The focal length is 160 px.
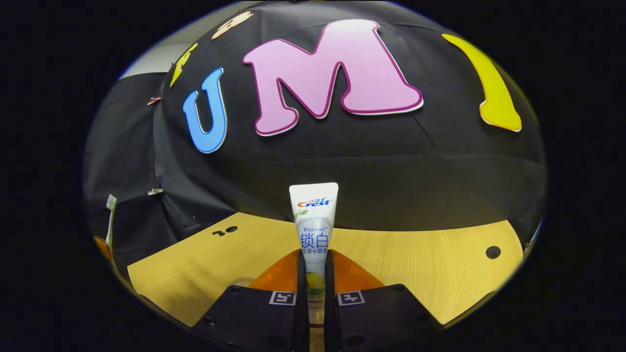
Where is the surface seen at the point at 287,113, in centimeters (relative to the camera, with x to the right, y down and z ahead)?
(-5.5, -15.8, 29.9)

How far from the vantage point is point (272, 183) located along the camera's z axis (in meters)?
0.44

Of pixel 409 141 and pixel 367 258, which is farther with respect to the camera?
pixel 367 258

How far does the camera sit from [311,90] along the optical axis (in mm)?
258

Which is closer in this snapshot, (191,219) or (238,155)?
(238,155)

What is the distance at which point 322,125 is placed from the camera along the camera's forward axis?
0.952ft

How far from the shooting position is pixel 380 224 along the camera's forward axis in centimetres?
37.4

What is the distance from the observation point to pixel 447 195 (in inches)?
9.87

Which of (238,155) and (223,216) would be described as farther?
(223,216)

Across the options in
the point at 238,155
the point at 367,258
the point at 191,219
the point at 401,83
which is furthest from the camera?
the point at 191,219

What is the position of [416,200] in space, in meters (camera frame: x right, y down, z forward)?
(0.226, 0.049, 0.291)

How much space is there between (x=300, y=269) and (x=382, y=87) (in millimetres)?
308

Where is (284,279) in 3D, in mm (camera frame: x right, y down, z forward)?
(-19, 74, 83)

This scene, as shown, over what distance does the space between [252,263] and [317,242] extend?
1.077 ft

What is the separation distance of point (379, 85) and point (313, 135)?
17.1 cm

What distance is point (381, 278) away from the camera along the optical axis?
228mm

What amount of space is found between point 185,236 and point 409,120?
1152 millimetres

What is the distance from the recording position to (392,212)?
1.100ft

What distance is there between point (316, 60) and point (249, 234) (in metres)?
0.60

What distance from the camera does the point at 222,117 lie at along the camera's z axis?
37.4 centimetres

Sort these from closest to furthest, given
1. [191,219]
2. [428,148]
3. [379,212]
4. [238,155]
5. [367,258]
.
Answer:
1. [428,148]
2. [367,258]
3. [379,212]
4. [238,155]
5. [191,219]

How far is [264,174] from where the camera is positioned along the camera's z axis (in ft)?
1.41

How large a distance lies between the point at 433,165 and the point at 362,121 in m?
0.17
